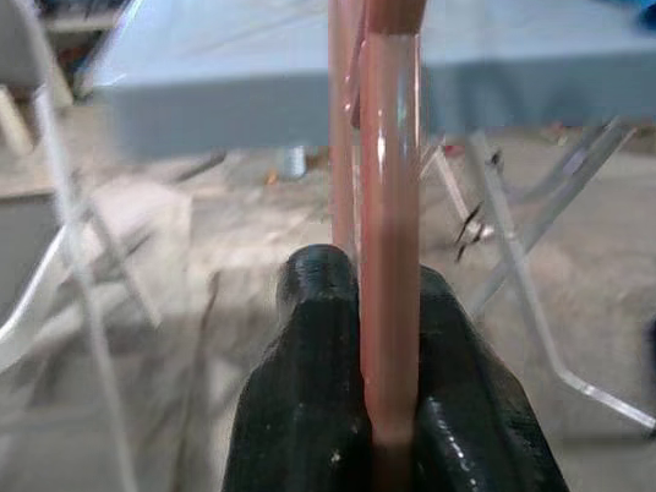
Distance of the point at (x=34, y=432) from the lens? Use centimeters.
89.4 centimeters from the camera.
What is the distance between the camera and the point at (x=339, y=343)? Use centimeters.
The depth is 6.3 centimeters.
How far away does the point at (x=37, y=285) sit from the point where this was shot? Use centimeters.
It's about 63.7 centimeters away.
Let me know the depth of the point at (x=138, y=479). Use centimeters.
Its depth is about 83.9 centimeters.
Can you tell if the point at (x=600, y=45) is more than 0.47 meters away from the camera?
No.
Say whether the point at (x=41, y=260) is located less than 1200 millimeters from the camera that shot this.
Yes.
